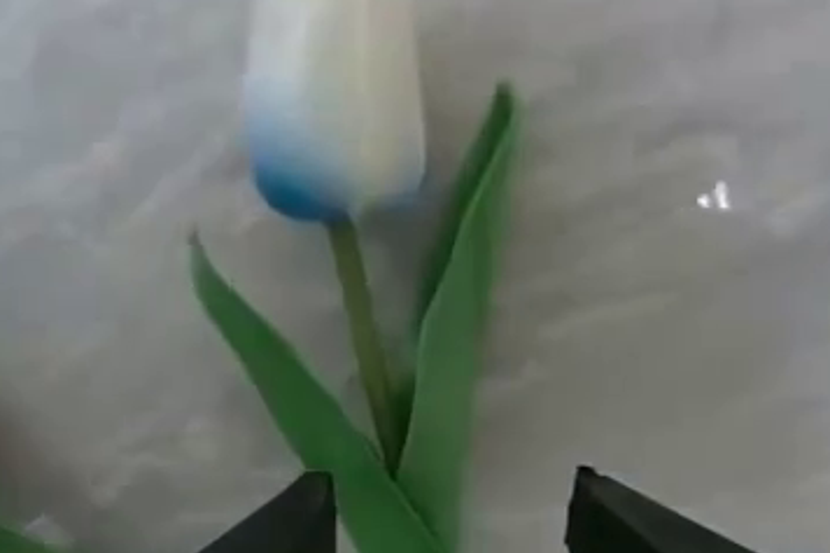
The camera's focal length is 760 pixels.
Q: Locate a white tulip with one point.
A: (329, 75)
